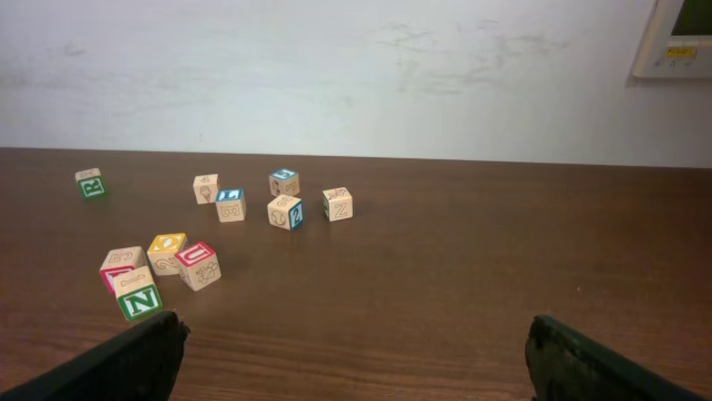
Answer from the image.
Which way should I jog the tool to line it up with the yellow-faced cube at pixel 169,243, left or right?
=> left
How far does the hand need to go straight ahead to be even with the pale tan block at pixel 337,196? (in cm) Digits only.
=> 33.6
what is distance of the yellow-faced cube at pixel 169,243 to the camera
(in cm) Digits only.
=> 36.6
